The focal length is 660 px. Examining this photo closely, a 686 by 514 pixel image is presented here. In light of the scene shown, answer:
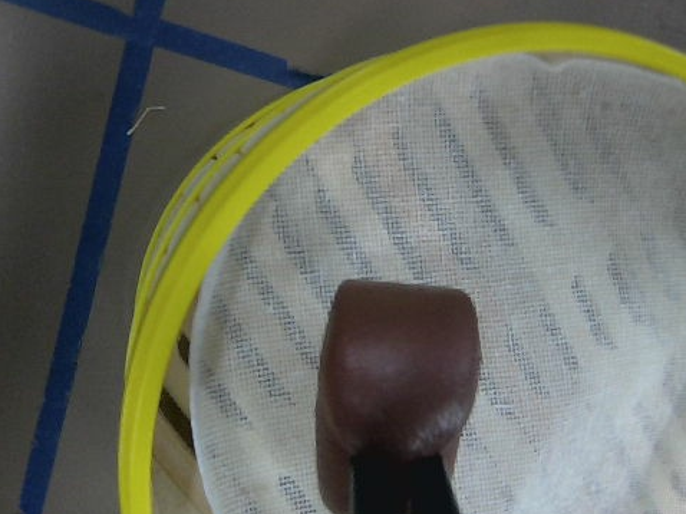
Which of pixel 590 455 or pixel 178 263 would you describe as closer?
pixel 178 263

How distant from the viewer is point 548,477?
22.7 cm

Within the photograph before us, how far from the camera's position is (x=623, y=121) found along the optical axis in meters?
0.20

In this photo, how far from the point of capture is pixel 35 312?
26.4 cm

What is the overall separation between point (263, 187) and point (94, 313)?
0.496 ft

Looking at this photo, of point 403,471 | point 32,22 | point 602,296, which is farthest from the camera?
point 32,22

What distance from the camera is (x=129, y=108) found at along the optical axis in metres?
0.25

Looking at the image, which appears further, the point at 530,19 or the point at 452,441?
the point at 530,19

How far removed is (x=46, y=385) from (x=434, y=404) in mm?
190

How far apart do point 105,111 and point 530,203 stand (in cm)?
15.9

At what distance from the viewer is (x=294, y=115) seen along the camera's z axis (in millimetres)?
152

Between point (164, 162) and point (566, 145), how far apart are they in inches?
5.88

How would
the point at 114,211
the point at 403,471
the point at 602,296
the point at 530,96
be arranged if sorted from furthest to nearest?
the point at 114,211 → the point at 602,296 → the point at 530,96 → the point at 403,471

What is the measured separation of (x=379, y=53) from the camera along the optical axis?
0.27 metres

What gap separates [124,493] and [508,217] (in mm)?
132

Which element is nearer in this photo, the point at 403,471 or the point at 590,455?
the point at 403,471

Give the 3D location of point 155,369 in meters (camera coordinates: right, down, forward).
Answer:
(-0.043, 0.026, 0.153)

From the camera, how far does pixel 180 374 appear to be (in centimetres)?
18.2

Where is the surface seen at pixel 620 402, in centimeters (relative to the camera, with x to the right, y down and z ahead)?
(9.5, 5.0, 22.7)

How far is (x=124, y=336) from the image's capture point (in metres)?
0.27

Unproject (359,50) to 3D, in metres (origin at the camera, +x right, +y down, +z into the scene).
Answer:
(0.007, -0.082, 0.265)

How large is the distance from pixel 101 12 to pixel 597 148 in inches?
7.06

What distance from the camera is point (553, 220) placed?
20.7 centimetres
